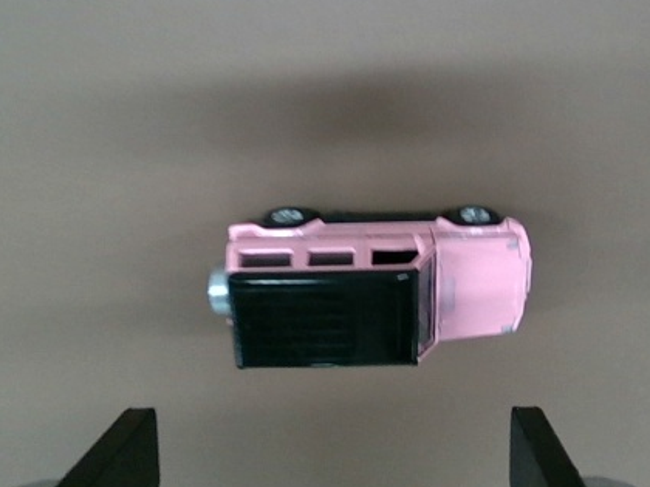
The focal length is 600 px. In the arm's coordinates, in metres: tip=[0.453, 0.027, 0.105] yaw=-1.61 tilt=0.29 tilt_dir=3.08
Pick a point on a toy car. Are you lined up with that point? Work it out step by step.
Toy car: at (331, 288)
Spot straight below the gripper: (345, 301)
Error right in the picture ≈ -0.004 m
Error up in the picture ≈ 0.006 m
Picture right, in the arm's axes = (cos(yaw), sin(yaw)) = (cos(-1.61), sin(-1.61)) = (-0.039, -0.999)
Picture up, in the arm's axes = (-sin(yaw), cos(yaw)) = (0.999, -0.039)
Move = error right · picture right + error up · picture up = -0.004 · (-0.039, -0.999) + 0.006 · (0.999, -0.039) = (0.006, 0.004) m
Goal = tip + move = (0.453, 0.027) + (0.006, 0.004) = (0.459, 0.031) m
Distance to move = √(0.006² + 0.004²) = 0.007 m
Lined up (within 0.02 m)? 0.007 < 0.02, so yes
